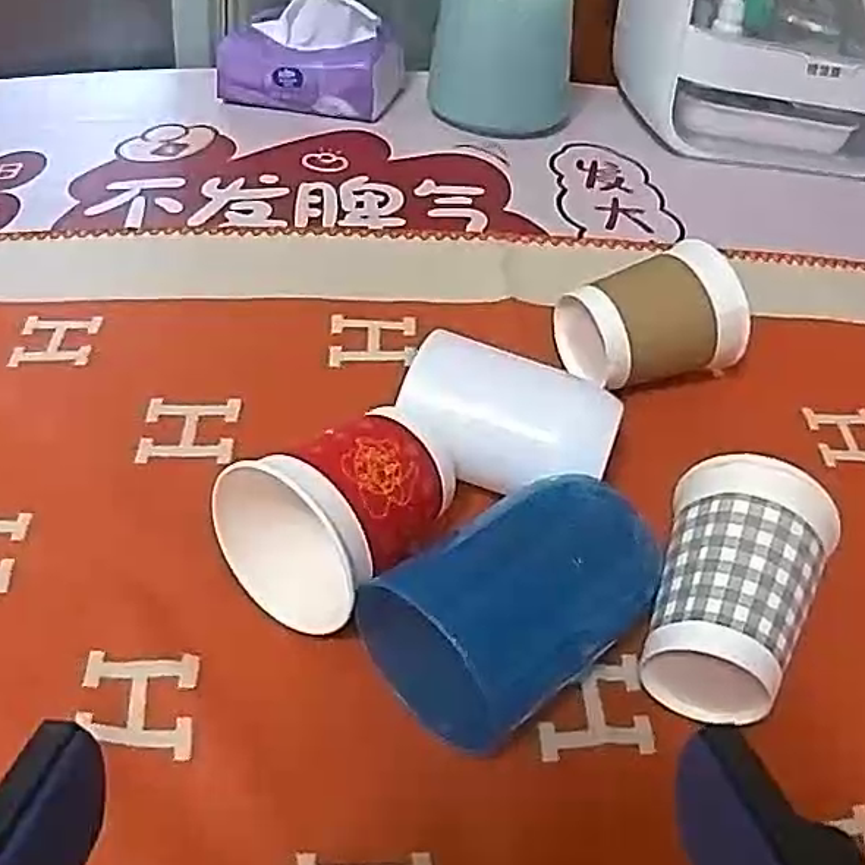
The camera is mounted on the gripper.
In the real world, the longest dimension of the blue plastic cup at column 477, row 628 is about 118 mm.
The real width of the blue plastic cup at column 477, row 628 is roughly 69 mm.
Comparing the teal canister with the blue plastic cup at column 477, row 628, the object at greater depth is the teal canister.
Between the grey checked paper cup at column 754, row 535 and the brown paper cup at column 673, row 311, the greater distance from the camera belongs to the brown paper cup.
